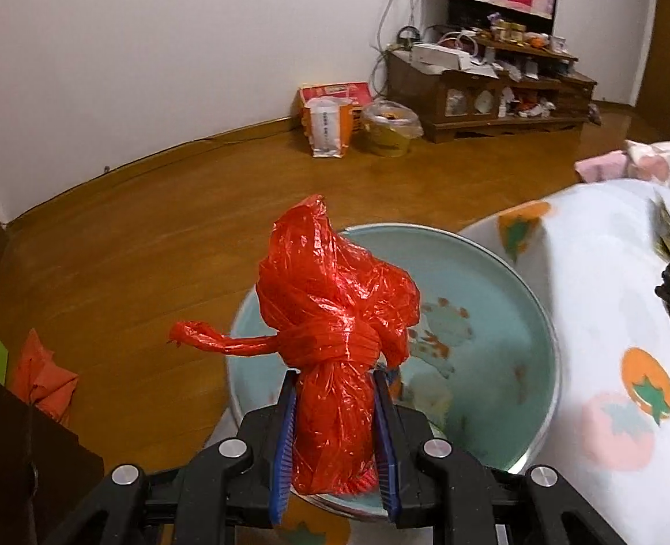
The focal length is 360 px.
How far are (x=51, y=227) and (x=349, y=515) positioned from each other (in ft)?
6.498

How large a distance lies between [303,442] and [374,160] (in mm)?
1601

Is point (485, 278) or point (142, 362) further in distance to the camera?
point (142, 362)

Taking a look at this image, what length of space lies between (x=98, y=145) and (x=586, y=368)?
2.046 metres

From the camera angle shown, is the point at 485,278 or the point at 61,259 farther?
the point at 61,259

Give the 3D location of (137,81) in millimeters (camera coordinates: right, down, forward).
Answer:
(-958, -950, 1366)

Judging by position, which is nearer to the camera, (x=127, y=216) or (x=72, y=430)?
(x=72, y=430)

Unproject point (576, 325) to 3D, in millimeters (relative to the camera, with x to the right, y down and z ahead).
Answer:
(167, 34, 203)

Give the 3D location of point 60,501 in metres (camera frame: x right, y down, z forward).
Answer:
(-0.516, 0.415, 0.406)

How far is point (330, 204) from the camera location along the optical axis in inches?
53.45

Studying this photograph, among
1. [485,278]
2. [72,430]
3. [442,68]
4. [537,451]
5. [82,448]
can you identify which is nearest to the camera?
[537,451]

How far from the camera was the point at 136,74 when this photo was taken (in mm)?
1338

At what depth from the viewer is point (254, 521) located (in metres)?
0.061

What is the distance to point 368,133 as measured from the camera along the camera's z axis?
5.120 feet

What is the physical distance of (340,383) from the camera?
0.310 feet

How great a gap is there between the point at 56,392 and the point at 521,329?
3.686ft

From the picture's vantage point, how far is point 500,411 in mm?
260

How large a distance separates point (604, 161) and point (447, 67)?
0.899 m

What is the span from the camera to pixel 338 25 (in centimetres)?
153.2

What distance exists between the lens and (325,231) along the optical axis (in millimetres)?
112

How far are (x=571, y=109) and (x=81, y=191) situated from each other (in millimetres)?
3110

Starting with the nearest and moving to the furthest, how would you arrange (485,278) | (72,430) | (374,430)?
(374,430) → (485,278) → (72,430)

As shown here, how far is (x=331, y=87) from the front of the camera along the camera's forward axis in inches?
65.32
